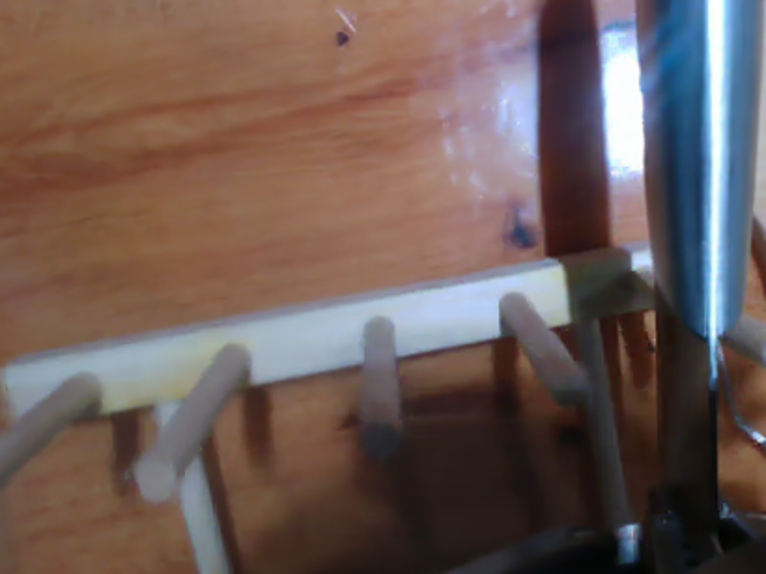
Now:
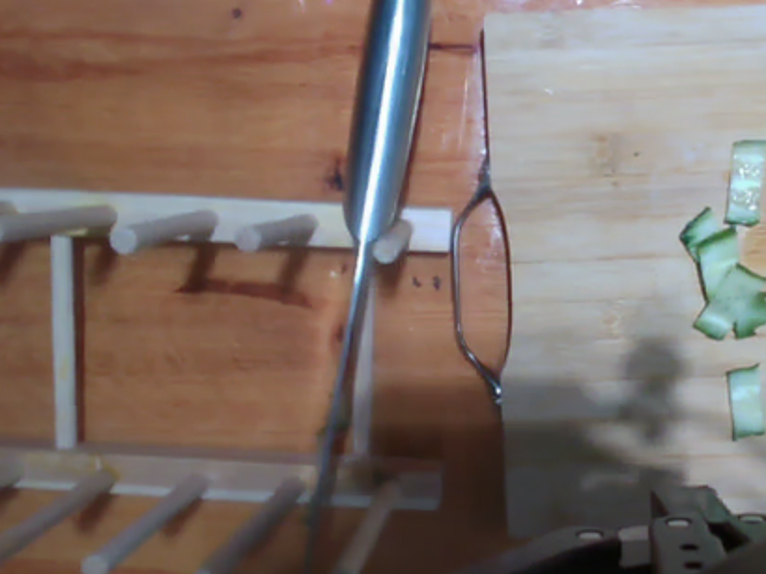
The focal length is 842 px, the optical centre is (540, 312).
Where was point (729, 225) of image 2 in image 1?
out of view
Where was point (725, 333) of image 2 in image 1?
out of view
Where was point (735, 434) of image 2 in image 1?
out of view
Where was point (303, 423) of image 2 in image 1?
hidden
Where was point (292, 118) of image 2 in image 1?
[445, 165]
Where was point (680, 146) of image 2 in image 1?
out of view
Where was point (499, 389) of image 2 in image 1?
out of view
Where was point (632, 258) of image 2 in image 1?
out of view
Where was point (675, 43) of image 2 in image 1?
out of view
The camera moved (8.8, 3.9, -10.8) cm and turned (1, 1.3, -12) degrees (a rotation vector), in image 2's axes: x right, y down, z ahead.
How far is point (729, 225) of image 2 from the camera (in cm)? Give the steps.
Match in image 1: out of view, so can't triangulate
Depth by eye ~ 38.8 cm
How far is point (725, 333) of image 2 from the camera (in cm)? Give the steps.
Match in image 1: out of view, so can't triangulate
Depth by eye ~ 39.0 cm
